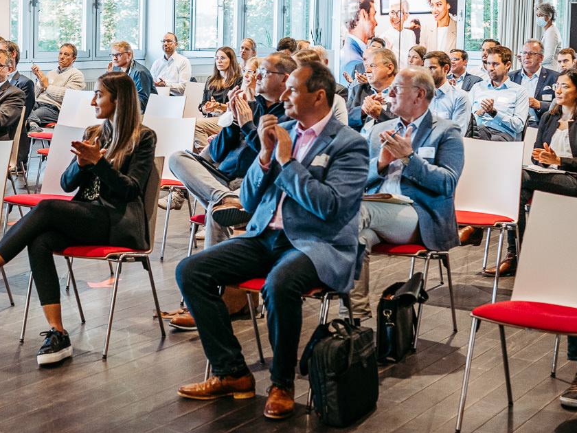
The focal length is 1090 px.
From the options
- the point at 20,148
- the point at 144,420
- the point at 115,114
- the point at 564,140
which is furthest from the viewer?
the point at 20,148

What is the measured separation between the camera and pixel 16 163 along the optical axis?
30.3ft

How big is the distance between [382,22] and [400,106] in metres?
11.2

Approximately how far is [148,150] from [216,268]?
0.90 metres

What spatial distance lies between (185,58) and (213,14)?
7.72ft

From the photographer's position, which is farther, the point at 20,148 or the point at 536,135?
the point at 20,148

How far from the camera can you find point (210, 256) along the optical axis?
174 inches

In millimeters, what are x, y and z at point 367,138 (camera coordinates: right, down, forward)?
(397, -397, 5571)

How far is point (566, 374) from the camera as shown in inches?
203

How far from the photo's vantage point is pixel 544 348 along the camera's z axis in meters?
5.56

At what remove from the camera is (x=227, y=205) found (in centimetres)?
561

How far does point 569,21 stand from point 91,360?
1660 centimetres

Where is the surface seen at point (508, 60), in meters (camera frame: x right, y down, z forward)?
(1.65, -1.18, 8.43)

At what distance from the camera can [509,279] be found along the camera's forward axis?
22.9ft

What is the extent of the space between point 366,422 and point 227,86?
6588mm

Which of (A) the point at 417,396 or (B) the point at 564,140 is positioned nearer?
(A) the point at 417,396

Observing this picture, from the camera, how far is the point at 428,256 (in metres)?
5.22

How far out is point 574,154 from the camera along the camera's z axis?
701cm

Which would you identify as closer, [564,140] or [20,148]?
[564,140]

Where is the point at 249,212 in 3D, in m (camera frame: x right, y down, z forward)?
(-0.17, -0.02, 4.69)

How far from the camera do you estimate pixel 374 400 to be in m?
4.49

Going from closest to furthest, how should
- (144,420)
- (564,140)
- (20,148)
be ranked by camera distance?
(144,420)
(564,140)
(20,148)

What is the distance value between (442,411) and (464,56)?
5658 millimetres
